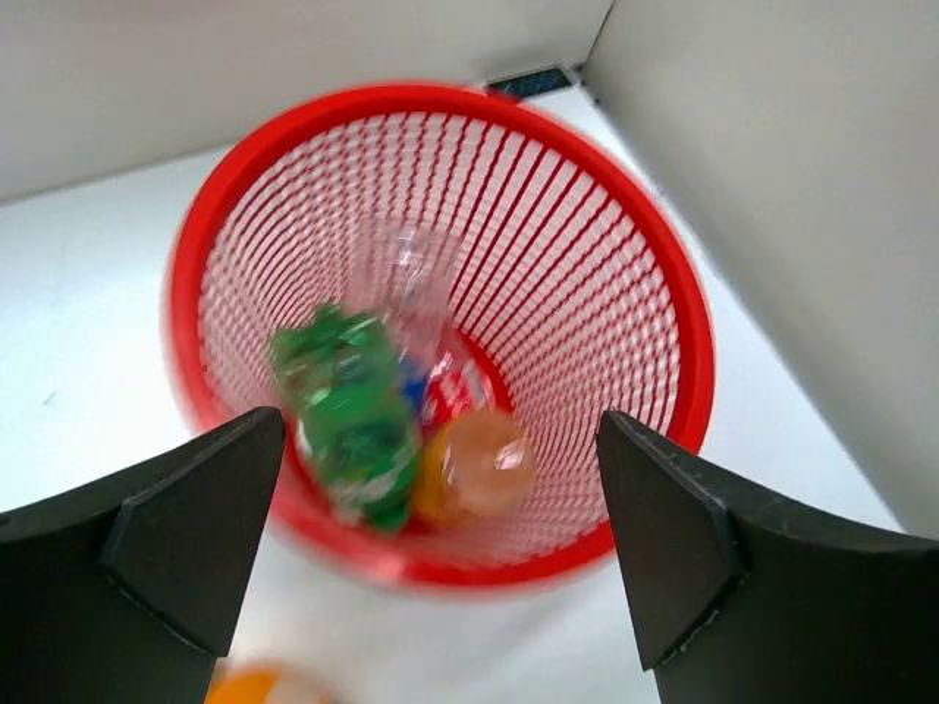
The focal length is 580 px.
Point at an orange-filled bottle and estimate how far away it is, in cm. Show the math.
Pixel: (477, 462)
Opposite edges: (420, 474), (533, 455)
Size in pixels = sqrt((533 - 420)^2 + (474 - 455)^2) = 115 px
Actual size: about 7.2 cm
Distance = focal length * actual size / size in pixels = 580 * 7.2 / 115 = 36.3 cm
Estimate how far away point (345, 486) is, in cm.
32.9
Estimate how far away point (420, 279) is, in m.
0.374
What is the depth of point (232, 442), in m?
0.120
